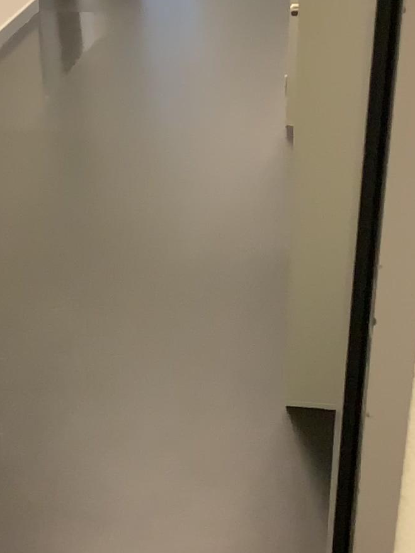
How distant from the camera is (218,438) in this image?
2.35 meters

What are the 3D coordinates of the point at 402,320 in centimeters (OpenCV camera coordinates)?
(15, 3, 80)

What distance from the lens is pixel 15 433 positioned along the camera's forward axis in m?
2.38

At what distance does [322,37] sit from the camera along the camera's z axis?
225 centimetres

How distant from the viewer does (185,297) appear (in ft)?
9.65

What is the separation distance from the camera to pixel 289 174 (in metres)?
2.64

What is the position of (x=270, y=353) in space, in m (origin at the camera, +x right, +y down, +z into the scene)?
(0.16, 0.20, 2.65)

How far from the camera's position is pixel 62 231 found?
3.35m

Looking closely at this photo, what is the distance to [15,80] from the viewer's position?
4814 millimetres

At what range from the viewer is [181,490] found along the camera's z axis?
2.20 metres

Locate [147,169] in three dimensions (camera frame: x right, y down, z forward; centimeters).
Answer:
(-23, -41, 380)

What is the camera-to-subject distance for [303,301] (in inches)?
96.0
